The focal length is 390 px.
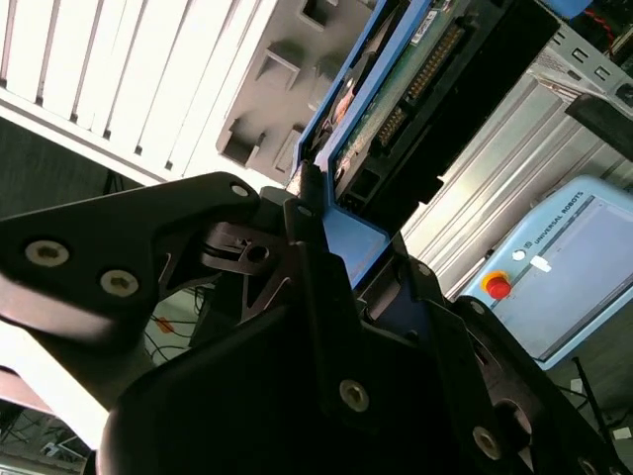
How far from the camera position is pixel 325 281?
0.291 feet

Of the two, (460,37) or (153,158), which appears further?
(153,158)

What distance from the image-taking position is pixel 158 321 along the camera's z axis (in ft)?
5.15

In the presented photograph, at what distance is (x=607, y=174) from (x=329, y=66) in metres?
0.37

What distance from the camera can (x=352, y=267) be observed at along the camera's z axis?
14.1 cm

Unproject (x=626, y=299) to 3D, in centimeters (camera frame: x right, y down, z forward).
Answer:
(44.7, 9.2, 55.6)

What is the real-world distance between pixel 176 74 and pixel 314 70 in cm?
15.3

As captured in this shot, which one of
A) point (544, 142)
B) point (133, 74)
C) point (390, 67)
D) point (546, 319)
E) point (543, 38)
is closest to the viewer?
point (543, 38)

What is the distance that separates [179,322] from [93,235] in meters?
1.61

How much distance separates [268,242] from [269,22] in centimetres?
36.7

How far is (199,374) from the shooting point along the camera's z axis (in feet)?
0.20

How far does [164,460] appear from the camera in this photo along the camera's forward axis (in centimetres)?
5.1

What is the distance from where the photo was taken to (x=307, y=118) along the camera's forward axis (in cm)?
44.4

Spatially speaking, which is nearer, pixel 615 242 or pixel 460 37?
pixel 460 37

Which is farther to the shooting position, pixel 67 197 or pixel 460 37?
pixel 67 197

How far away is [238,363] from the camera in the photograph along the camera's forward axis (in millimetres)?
68

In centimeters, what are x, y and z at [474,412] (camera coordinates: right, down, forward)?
(3.1, 3.5, 7.7)

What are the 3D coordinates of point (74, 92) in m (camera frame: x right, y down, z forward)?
(-0.277, -0.164, 0.445)

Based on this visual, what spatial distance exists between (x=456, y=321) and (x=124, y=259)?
0.08 meters

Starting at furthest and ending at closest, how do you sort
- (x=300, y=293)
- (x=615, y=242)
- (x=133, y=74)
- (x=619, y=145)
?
(x=615, y=242) > (x=133, y=74) > (x=619, y=145) > (x=300, y=293)

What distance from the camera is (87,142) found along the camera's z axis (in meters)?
0.48

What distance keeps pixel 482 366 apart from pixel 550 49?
244mm

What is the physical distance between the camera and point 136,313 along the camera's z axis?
0.217ft
